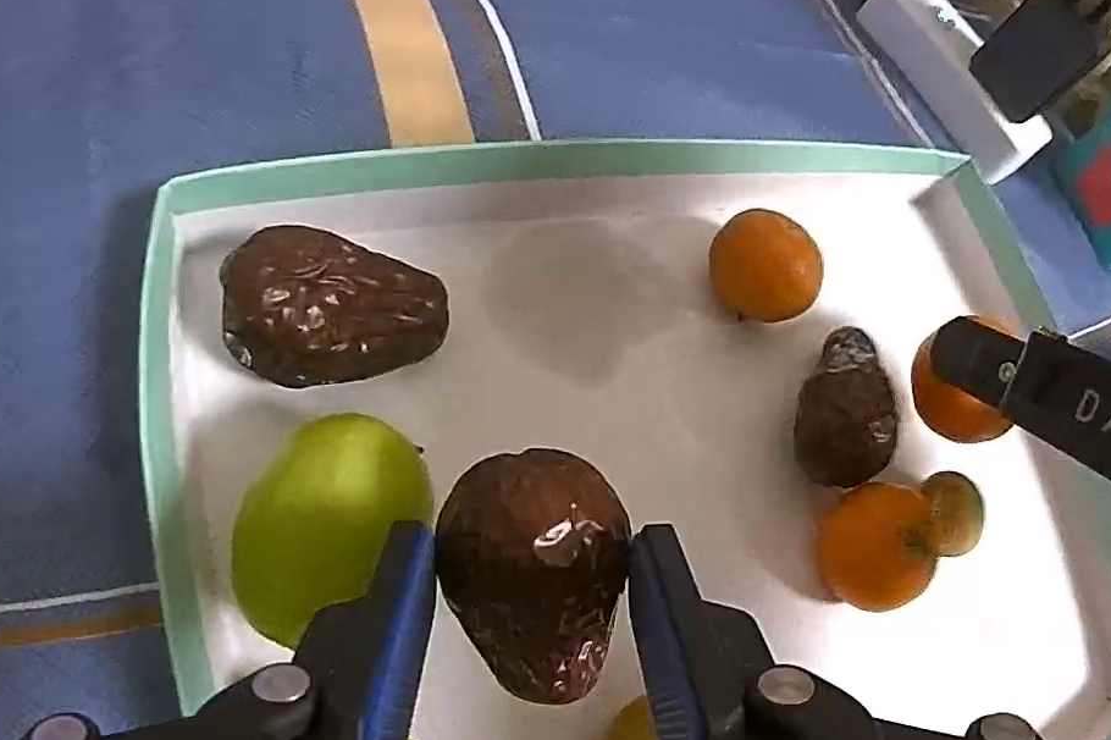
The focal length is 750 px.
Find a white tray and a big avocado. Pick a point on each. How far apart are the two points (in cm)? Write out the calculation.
White tray: pixel (534, 163), depth ~ 20.1 cm
Big avocado: pixel (333, 307), depth ~ 16.2 cm
Offset in the image plane ~ 6.1 cm
Depth offset = 20.1 - 16.2 = 3.9 cm
Straight-line distance = sqrt(offset in the image plane**2 + depth offset**2) = sqrt(6.1**2 + 3.9**2) = 7.2 cm
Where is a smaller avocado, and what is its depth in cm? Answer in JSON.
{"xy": [846, 407], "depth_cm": 18.3}
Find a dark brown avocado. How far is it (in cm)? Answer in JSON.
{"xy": [534, 592], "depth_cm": 10.8}
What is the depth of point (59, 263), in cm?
17.4
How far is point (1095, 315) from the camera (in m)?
0.291
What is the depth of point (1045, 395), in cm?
11.3
